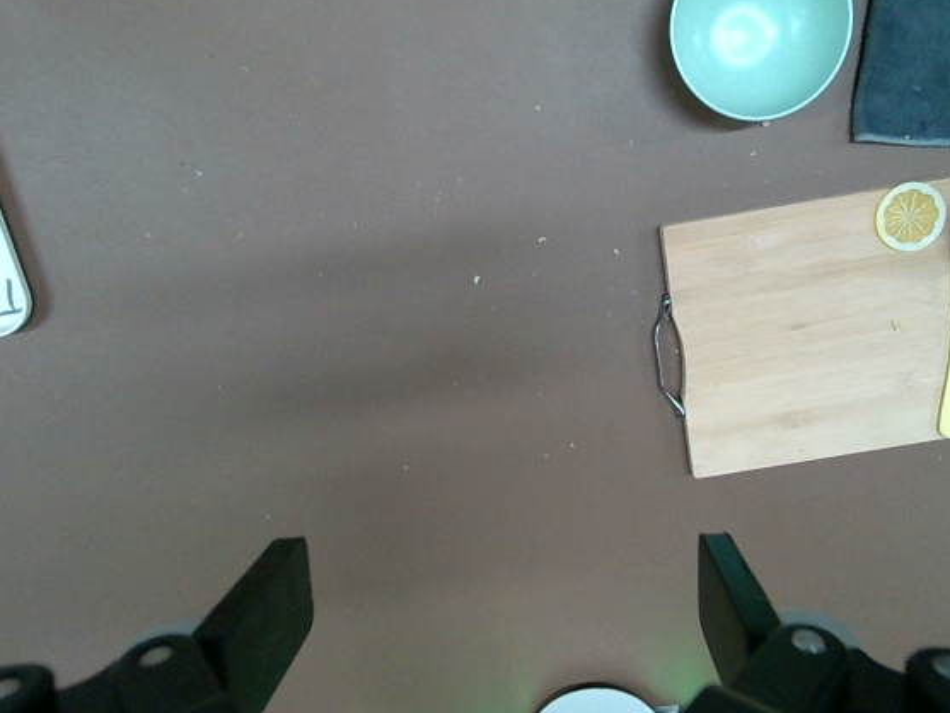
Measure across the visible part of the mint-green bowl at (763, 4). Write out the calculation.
Physical size ≈ 13.3 cm
Edges: (671, 23), (851, 23)
Size in pixels = 851 - 671 = 180 px
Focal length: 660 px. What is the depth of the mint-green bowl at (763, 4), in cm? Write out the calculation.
Depth = focal length * physical size / size in pixels = 660 * 13.3 / 180 = 48.8 cm
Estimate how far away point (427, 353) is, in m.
0.591
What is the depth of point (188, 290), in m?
0.574
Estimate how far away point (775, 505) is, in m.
0.629
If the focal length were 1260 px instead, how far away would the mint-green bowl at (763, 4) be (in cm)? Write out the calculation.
Depth = focal length * physical size / size in pixels = 1260 * 13.3 / 180 = 93.1 cm
